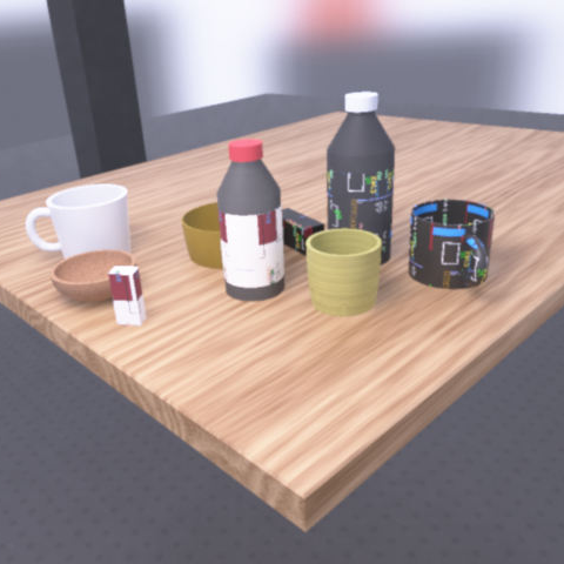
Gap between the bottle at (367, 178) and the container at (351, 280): 4.1 cm
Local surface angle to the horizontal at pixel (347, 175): 90°
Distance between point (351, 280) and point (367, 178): 11.9 cm
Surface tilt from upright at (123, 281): 0°
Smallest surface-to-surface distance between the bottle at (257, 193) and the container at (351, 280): 2.8 cm
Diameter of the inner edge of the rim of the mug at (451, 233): 7.0 cm
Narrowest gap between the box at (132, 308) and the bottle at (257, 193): 8.2 cm
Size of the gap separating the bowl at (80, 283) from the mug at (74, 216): 2.0 cm
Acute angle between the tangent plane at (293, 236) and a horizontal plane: 90°
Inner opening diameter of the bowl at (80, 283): 7.5 cm
